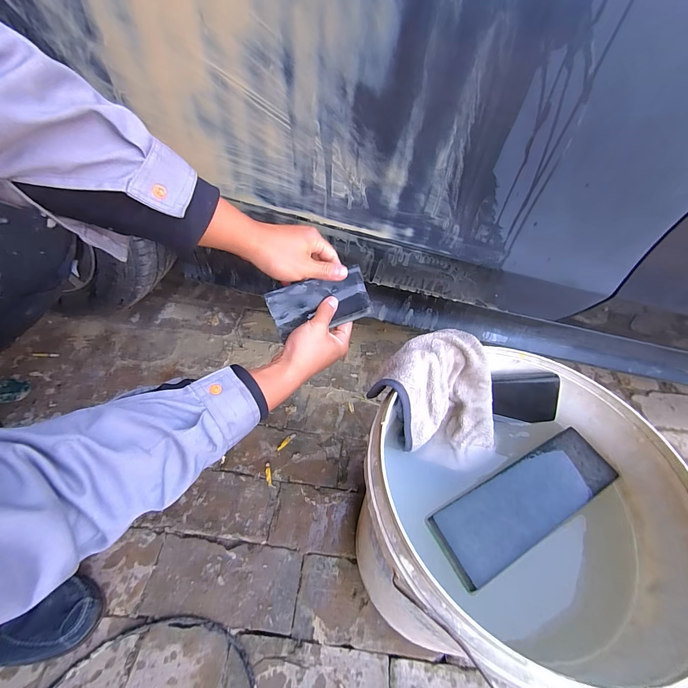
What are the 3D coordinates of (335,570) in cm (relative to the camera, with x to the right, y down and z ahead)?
(-1.4, 37.5, 53.1)

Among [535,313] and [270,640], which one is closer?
[270,640]

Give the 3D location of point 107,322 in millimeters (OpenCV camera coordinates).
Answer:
(-612, -56, 832)

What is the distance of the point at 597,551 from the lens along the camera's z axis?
14.37 inches

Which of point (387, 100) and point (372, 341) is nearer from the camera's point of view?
point (387, 100)

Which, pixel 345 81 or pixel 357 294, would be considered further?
pixel 357 294

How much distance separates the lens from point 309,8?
12.39 inches

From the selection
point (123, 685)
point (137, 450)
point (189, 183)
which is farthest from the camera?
point (123, 685)

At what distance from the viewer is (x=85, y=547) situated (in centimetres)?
27.7

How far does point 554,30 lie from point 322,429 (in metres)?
0.674

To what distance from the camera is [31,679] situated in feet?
1.358

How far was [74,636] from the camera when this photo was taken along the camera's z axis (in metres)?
0.426

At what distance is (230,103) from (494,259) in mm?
414

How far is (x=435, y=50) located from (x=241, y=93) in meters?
0.223

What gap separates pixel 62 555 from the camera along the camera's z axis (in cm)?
23.8

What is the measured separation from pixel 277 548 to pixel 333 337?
15.12 inches

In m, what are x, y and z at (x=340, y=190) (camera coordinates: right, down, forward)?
(-0.005, -0.218, 0.456)

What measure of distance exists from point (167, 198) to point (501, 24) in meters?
0.356

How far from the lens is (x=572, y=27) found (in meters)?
0.296

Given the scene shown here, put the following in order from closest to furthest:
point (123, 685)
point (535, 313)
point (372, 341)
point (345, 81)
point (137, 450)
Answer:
1. point (137, 450)
2. point (345, 81)
3. point (123, 685)
4. point (535, 313)
5. point (372, 341)

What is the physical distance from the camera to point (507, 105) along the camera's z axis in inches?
13.73

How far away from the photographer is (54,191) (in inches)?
10.43

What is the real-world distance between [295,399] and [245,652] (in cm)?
42.5
